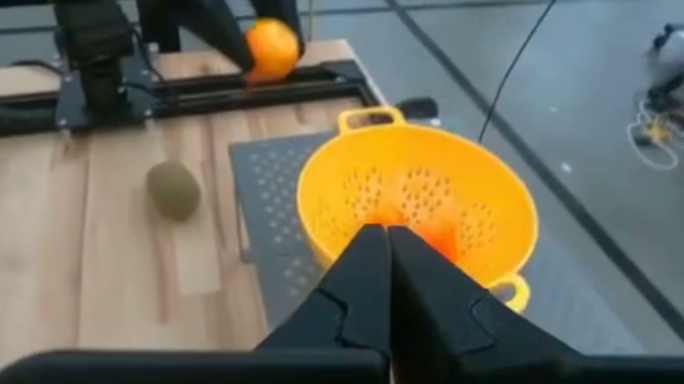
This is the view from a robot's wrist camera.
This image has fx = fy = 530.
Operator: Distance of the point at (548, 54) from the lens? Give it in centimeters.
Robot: Around 282.1 cm
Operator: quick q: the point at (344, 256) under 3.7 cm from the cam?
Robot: Nope
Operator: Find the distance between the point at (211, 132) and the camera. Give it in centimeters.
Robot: Around 73.2 cm
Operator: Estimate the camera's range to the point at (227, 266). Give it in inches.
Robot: Around 22.3 in
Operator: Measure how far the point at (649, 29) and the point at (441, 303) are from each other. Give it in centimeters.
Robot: Around 374.7 cm
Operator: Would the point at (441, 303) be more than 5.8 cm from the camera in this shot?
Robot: Yep
